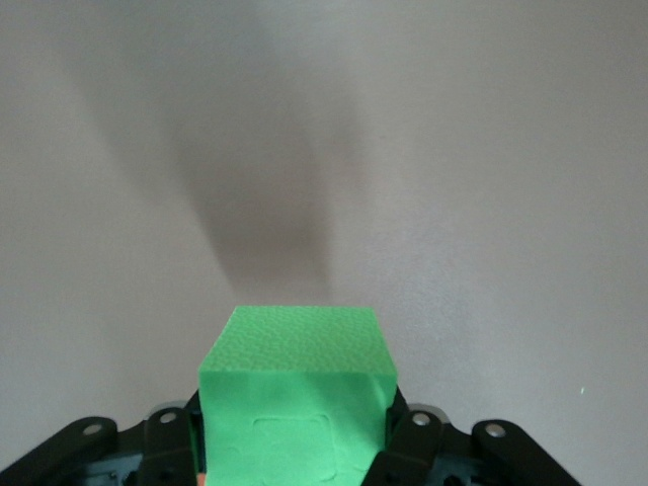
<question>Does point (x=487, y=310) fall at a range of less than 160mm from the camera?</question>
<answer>No</answer>
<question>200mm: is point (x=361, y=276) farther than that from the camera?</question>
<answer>Yes</answer>
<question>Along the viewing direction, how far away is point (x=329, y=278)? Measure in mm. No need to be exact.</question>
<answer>250mm</answer>
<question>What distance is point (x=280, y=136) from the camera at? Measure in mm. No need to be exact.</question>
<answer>224mm</answer>
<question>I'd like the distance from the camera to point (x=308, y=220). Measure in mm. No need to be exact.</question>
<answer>239mm</answer>
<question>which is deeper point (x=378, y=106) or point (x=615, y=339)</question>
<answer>Point (x=615, y=339)</answer>
